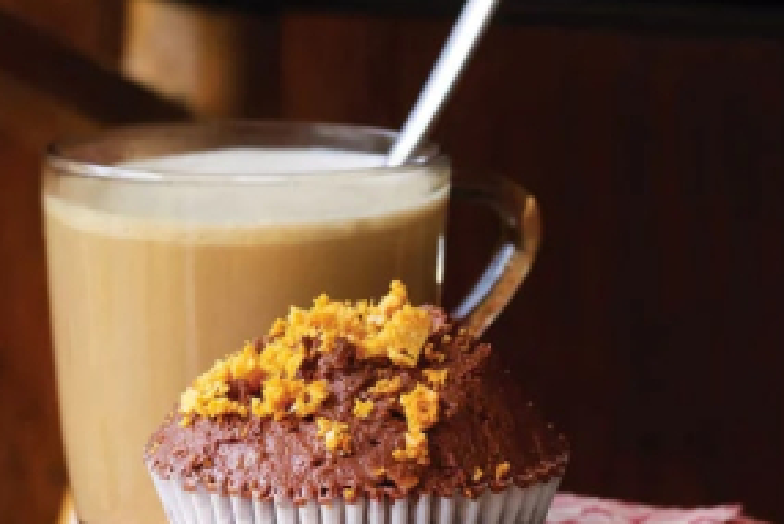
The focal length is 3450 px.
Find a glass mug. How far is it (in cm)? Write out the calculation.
Position in the image: (226, 275)
Endpoints: (56, 379), (434, 149)
Span in pixels = sqrt((434 - 56)**2 + (379 - 149)**2) = 442 px
Physical span ~ 9.0 cm
Depth = focal length * physical span / span in pixels = 3450 * 9.0 / 442 = 70.2 cm
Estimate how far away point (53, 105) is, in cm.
80.5
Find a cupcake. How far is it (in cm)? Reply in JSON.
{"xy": [354, 497], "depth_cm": 58.8}
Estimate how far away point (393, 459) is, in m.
0.586
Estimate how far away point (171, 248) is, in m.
0.688
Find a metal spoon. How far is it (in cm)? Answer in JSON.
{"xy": [450, 61], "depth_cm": 71.9}
